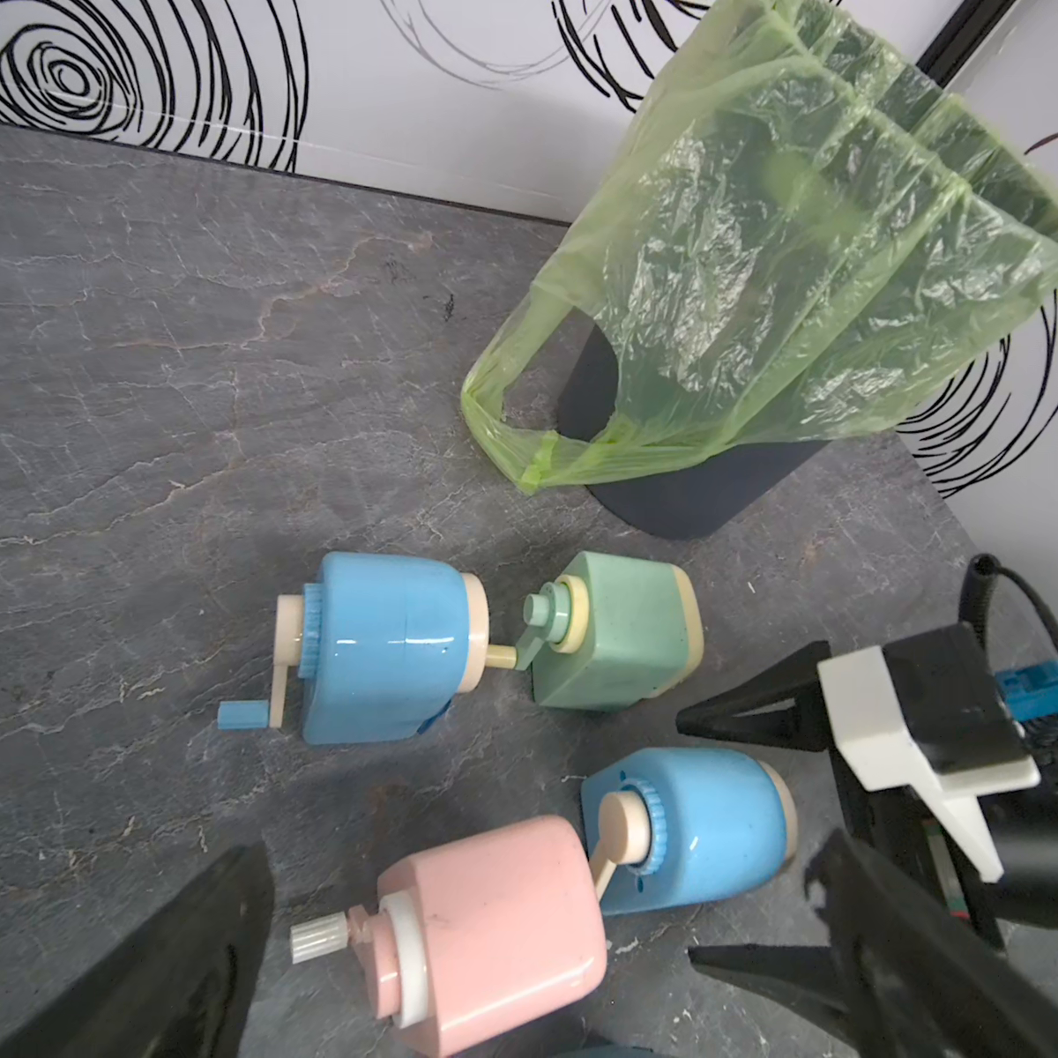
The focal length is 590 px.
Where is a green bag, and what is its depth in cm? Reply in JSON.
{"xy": [814, 240], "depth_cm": 23.7}
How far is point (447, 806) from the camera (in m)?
0.278
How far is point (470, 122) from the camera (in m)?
0.515
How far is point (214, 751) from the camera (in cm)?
25.1
